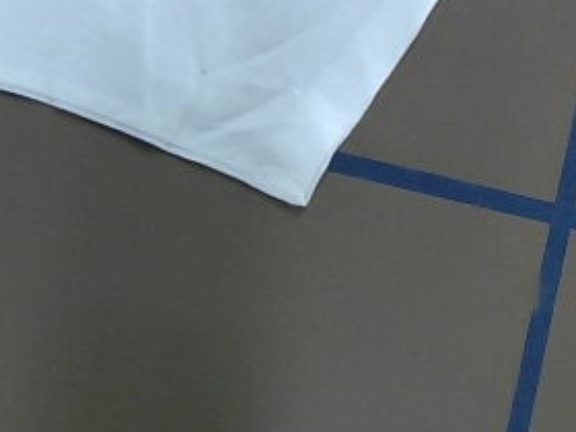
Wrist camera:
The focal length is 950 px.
| the spot at 352,208 z distance from camera | 0.44 meters |
| the spot at 404,354 depth (from camera) | 0.43 meters |
| estimated depth of the spot at 509,365 | 0.43 meters |
| the spot at 509,365 ↔ the spot at 120,182 distance | 0.19 meters |
| sensor-to-spot at 272,21 distance | 0.44 meters |
